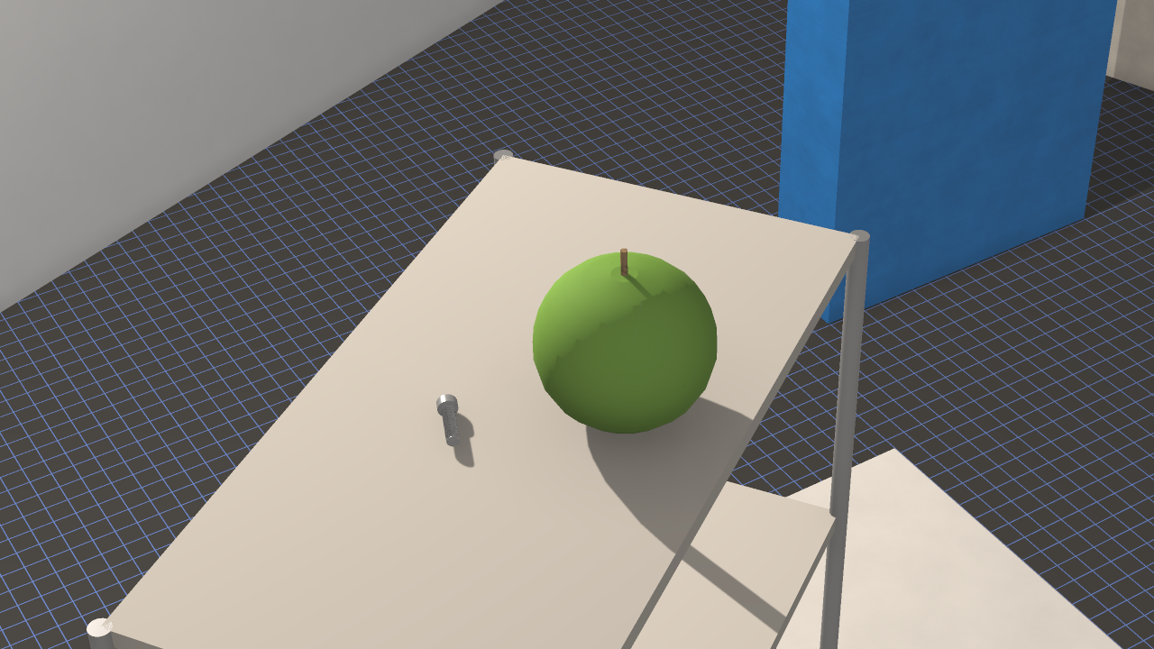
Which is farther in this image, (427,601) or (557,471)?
(557,471)

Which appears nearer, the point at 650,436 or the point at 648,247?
the point at 650,436

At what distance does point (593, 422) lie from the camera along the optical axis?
2.385 ft

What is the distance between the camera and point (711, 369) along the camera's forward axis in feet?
2.401

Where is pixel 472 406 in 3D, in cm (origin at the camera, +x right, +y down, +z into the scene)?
(-3.8, 3.0, 76.2)

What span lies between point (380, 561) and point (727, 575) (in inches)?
9.74

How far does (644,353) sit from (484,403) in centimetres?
8.1

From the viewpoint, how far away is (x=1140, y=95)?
147.02 inches

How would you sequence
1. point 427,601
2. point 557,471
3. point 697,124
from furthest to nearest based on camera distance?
point 697,124, point 557,471, point 427,601

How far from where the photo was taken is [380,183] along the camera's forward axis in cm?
356.3

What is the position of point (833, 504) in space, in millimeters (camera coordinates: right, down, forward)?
(115, 81, 929)

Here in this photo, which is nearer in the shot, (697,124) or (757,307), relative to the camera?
(757,307)

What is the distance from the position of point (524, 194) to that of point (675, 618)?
19.3 cm

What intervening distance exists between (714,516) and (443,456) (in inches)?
8.96

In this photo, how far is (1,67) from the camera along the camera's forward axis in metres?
3.109

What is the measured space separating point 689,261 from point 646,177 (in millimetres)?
2740

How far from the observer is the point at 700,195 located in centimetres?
351.3

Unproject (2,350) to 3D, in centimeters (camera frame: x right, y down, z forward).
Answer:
(-89.4, 4.0, 321.5)

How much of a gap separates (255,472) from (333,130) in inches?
118.57

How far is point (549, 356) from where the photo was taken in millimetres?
722

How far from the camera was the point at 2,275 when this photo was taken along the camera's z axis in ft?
10.716

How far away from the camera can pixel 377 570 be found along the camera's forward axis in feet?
2.280

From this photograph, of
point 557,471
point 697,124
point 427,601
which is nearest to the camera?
point 427,601
